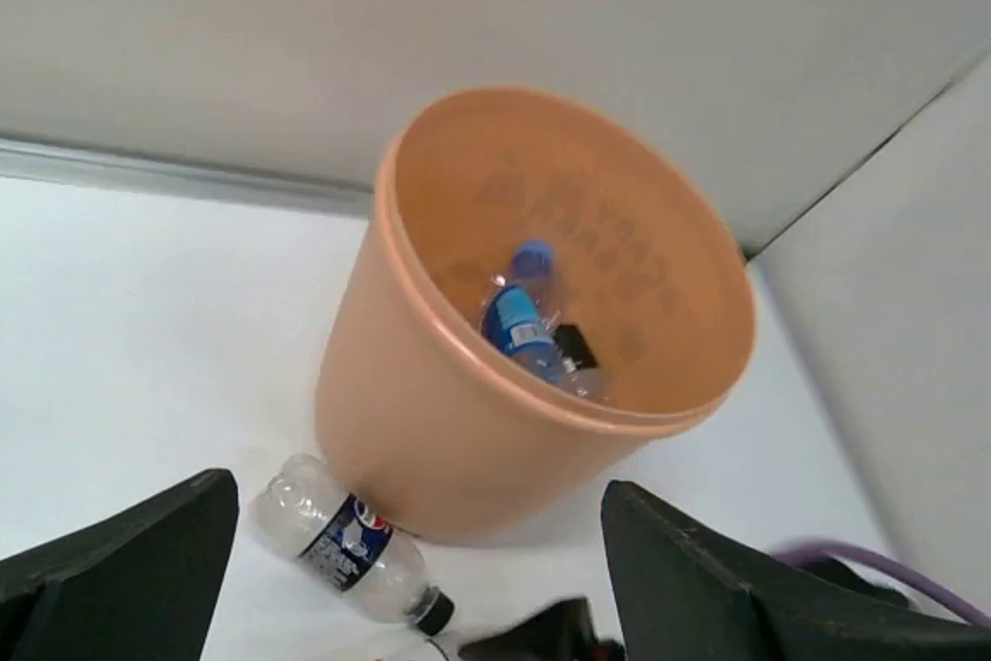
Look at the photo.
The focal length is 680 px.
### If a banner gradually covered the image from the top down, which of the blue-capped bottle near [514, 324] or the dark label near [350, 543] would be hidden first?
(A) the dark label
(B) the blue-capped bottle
B

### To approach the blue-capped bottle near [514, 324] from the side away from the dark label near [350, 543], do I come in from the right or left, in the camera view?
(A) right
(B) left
A

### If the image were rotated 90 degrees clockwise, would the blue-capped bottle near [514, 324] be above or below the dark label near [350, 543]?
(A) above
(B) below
B

